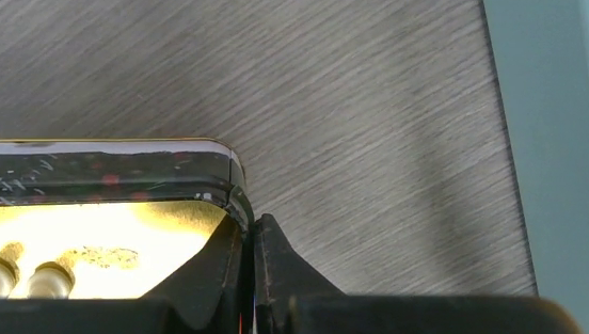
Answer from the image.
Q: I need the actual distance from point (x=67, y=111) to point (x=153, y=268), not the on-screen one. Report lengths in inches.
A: 3.7
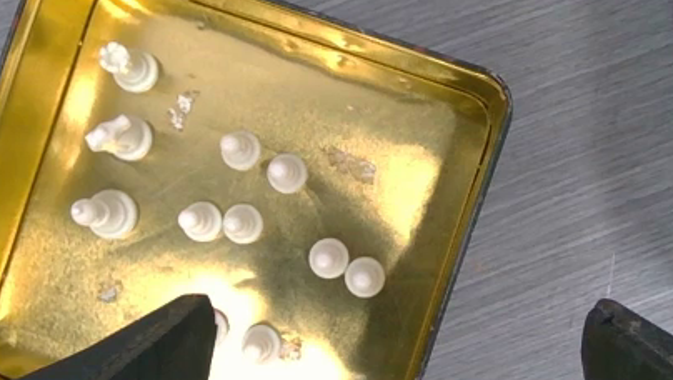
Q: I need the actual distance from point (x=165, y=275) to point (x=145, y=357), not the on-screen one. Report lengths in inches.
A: 7.4
